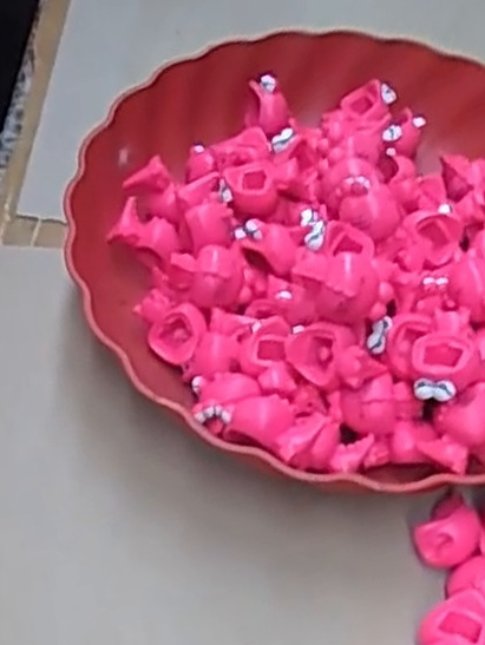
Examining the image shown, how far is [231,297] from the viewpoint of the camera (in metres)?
0.372

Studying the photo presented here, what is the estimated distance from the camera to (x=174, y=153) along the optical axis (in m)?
0.462

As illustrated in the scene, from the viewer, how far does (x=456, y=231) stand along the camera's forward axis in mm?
387

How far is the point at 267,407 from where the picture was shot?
31.7cm

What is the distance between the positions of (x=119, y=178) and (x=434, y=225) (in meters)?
0.144

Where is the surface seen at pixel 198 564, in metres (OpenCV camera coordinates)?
(-0.017, 0.093, 0.337)

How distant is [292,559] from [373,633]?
0.041 m

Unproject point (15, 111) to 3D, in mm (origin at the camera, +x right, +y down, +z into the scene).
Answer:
(-120, -111, 479)

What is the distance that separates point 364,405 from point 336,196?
0.100 meters

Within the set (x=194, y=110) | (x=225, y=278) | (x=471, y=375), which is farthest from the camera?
(x=194, y=110)

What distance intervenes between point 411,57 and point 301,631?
0.290 m

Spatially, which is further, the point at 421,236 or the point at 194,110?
the point at 194,110

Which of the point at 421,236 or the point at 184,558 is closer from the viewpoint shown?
the point at 184,558

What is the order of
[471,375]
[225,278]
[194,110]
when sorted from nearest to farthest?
[471,375] < [225,278] < [194,110]

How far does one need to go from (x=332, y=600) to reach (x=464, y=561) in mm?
51

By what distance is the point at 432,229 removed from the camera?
0.385 meters

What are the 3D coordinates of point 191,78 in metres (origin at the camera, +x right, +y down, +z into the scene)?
(-0.025, -0.118, 0.440)

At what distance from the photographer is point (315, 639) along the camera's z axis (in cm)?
32.2

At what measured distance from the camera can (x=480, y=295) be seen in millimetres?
352

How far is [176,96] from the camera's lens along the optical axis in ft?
1.445

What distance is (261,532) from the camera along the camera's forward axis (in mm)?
344

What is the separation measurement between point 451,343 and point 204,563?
0.125 meters
